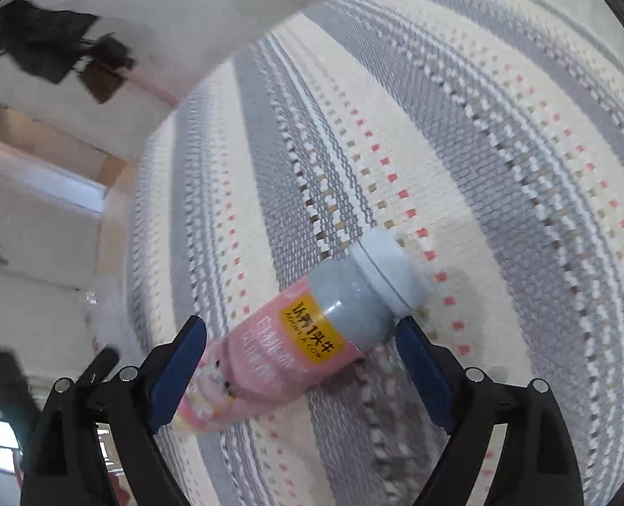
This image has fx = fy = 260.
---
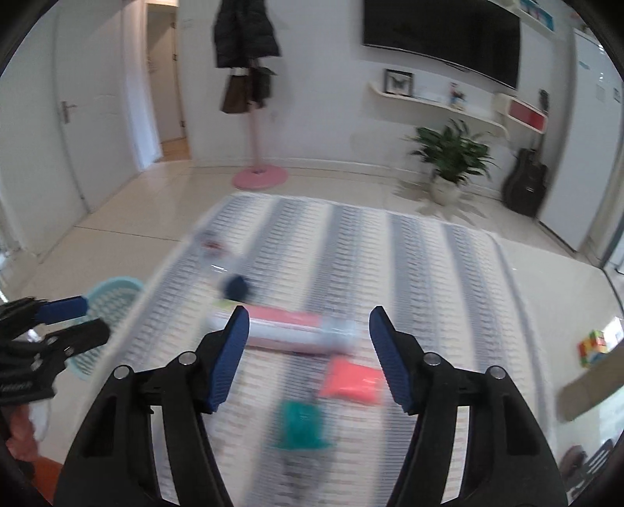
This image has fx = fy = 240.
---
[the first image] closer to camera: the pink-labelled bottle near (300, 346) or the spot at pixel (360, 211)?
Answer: pink-labelled bottle near (300, 346)
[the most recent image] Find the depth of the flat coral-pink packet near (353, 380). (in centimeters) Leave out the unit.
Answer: 22.4
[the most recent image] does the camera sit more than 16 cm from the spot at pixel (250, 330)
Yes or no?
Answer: Yes.
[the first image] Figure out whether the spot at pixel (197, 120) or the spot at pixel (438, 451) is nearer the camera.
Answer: spot at pixel (438, 451)
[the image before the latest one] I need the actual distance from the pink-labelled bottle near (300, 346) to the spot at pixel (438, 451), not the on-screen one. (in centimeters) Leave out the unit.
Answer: 10.4
